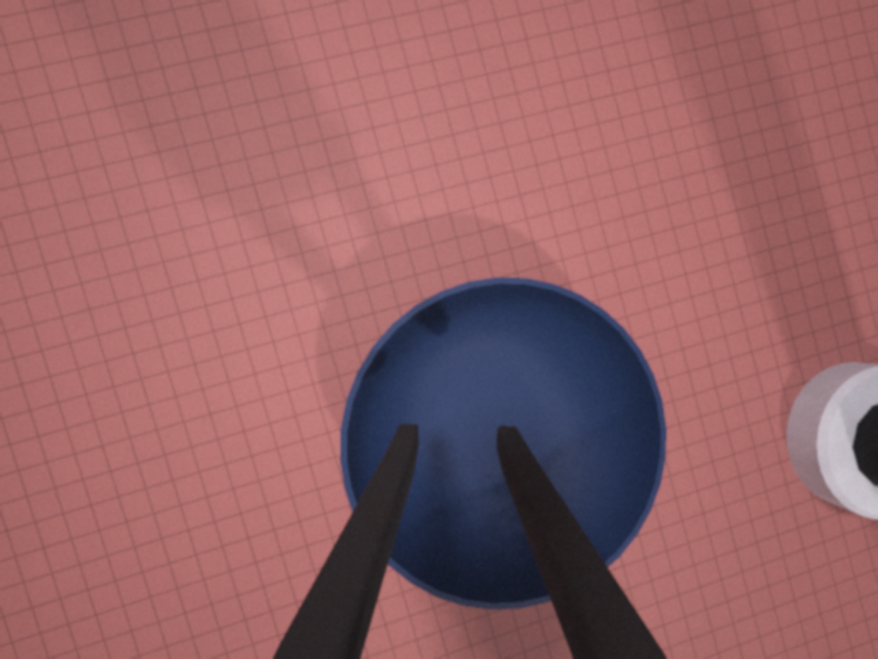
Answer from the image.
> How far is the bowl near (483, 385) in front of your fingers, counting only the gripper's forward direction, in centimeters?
6.3 centimeters
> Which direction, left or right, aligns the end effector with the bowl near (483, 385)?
Right
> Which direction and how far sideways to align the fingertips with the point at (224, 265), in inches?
Left by 4.9 inches
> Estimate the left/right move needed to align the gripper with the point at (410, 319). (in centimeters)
Left by 2.1 centimeters
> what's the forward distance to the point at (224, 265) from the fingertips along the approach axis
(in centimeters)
6.9 centimeters
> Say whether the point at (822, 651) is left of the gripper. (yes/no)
No
